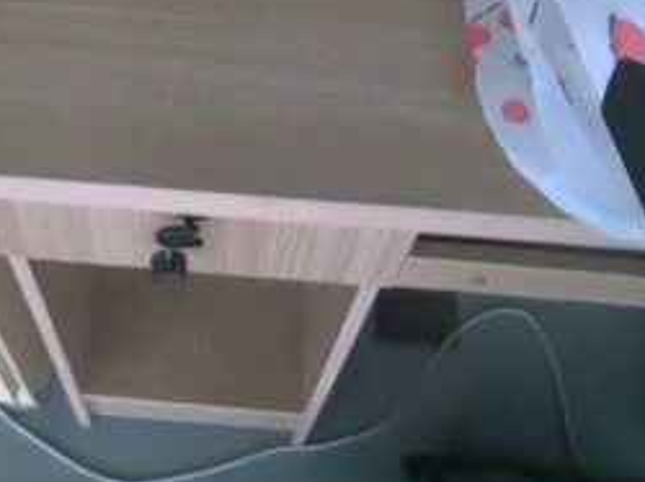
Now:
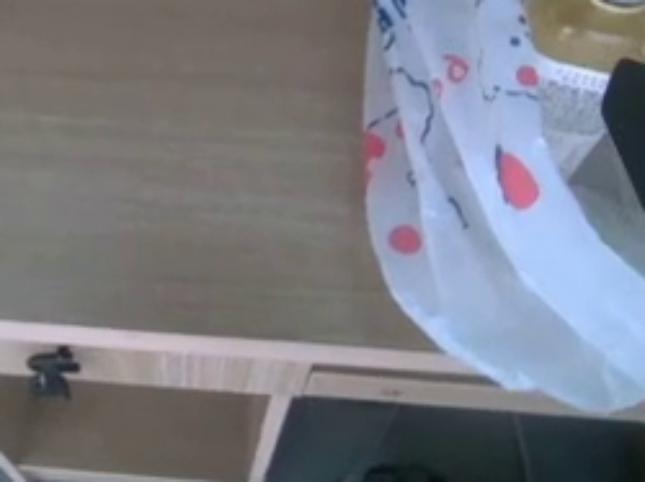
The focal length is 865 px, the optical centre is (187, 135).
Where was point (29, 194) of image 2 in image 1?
[158, 81]
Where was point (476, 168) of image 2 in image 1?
[587, 40]
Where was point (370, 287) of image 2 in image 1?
[479, 160]
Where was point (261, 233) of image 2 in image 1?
[374, 116]
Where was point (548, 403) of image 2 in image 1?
[630, 287]
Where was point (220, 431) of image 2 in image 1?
[277, 365]
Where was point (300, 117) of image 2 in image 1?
[402, 18]
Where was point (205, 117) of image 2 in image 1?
[314, 17]
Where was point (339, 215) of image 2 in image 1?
[444, 101]
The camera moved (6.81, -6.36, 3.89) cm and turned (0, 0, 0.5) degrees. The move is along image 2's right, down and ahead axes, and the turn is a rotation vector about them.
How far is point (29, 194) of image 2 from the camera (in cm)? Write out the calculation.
Same point in image 1: (158, 81)
Lens distortion: small
With the camera's turn undone = (158, 81) rotated by (0, 0, -0.5) degrees = (158, 81)
Parallax in x = 158 - 29 = 129 px
Pixels from centre = 158 - 187 = -29 px
Depth = (focal length × move right - pixels from centre × move ahead) / parallax = (865 × 6.81 - (-29) × 3.89) / 129 = (5890.65 - (-112.81)) / 129 = 6003.46 / 129 = 46.5 cm
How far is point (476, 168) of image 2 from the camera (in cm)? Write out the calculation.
Same point in image 1: (587, 40)
Lens distortion: small
With the camera's turn undone = (587, 40) rotated by (0, 0, -0.5) degrees = (586, 37)
Parallax in y = 37 - 168 = -131 px
Pixels from centre = 37 - 135 = -98 px
Depth = (focal length × move down - pixels from centre × move ahead) / parallax = (865 × (-6.36) - (-98) × 3.89) / (-131) = (-5501.4 - (-381.22)) / (-131) = -5120.18 / (-131) = 39.1 cm
